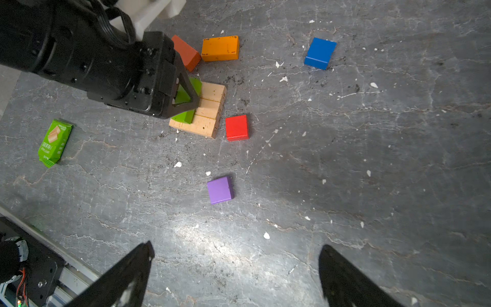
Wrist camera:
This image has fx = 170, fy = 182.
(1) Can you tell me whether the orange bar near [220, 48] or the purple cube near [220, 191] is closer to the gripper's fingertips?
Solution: purple cube
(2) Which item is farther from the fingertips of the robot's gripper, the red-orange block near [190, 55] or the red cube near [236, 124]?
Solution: red-orange block
